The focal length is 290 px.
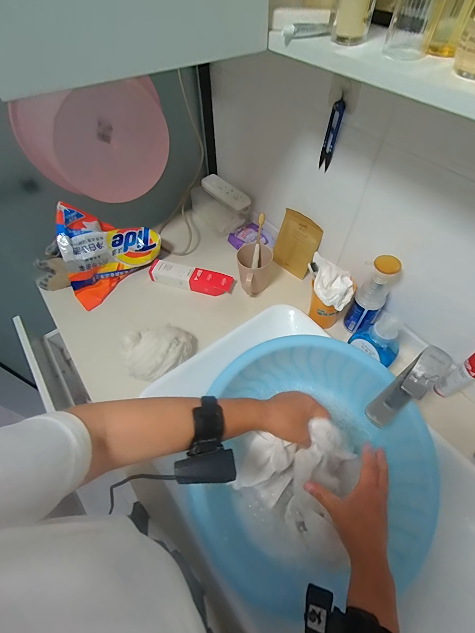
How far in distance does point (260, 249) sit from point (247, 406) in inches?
16.66

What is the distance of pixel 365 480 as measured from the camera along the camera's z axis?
1.358 feet

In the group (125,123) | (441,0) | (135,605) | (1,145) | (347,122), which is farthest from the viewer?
(125,123)

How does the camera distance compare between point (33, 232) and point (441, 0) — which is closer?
point (441, 0)

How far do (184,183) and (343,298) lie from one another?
597 mm

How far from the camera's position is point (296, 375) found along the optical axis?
0.587 m

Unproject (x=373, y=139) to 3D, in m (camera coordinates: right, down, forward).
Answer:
(0.216, -0.282, 0.467)

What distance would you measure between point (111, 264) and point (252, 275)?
0.358m

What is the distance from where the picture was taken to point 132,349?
23.18 inches

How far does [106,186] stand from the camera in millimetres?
738

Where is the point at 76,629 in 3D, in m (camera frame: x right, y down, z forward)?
(-0.100, 0.195, 0.183)

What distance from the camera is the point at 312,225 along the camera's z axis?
2.261 ft

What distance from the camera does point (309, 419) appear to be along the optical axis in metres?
0.412

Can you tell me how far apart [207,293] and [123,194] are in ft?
1.200

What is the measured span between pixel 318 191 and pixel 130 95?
1.363 ft

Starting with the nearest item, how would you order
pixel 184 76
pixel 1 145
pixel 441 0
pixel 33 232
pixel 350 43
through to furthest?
pixel 441 0
pixel 350 43
pixel 1 145
pixel 184 76
pixel 33 232

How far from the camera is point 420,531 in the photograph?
0.419 meters

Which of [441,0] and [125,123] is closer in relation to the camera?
[441,0]

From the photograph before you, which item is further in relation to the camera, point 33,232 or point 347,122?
point 33,232

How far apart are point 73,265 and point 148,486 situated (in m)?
0.508

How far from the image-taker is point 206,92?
73.2cm

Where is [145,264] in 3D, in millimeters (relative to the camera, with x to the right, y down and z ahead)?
(-242, -138, 771)

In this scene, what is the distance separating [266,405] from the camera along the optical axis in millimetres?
390
